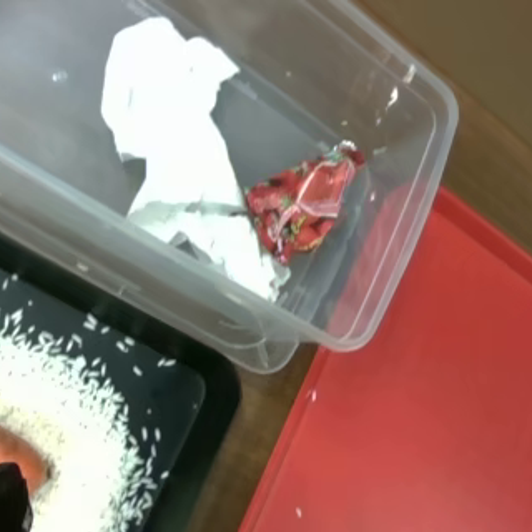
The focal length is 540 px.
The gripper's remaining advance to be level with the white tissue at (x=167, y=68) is 0.283 m.
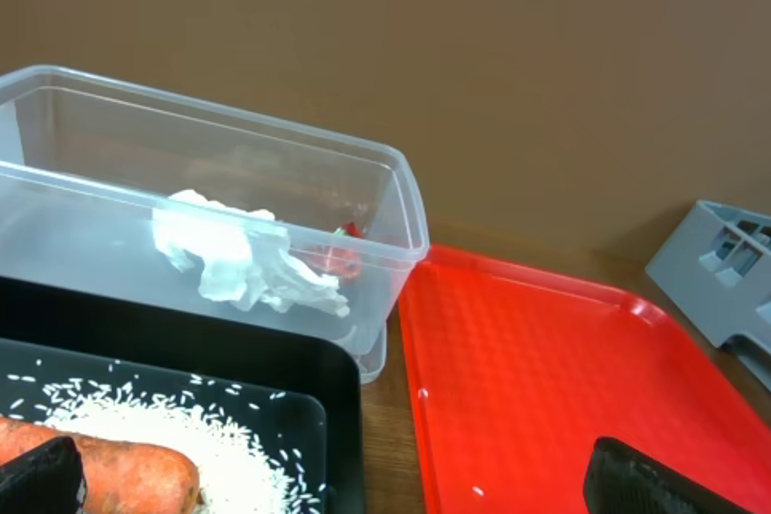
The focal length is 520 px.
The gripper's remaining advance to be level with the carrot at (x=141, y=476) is 0.089 m.
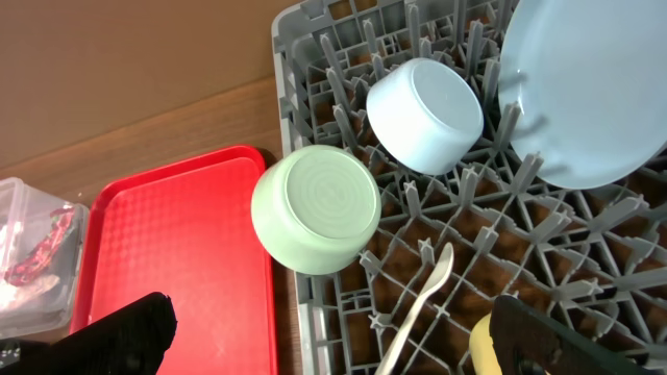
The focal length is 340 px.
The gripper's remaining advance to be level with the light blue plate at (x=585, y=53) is 0.230 m.
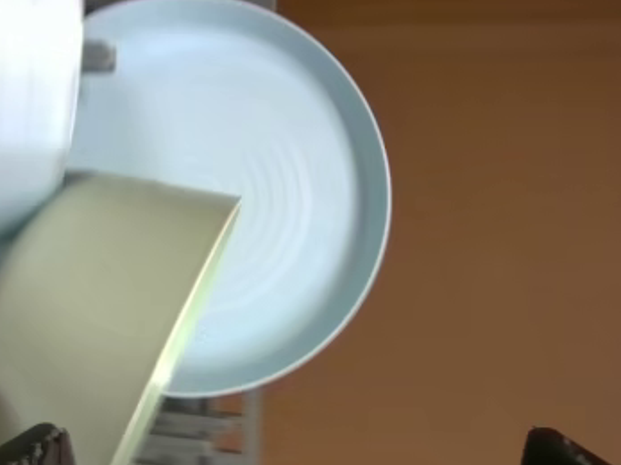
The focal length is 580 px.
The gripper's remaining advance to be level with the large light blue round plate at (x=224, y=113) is 0.223 m.
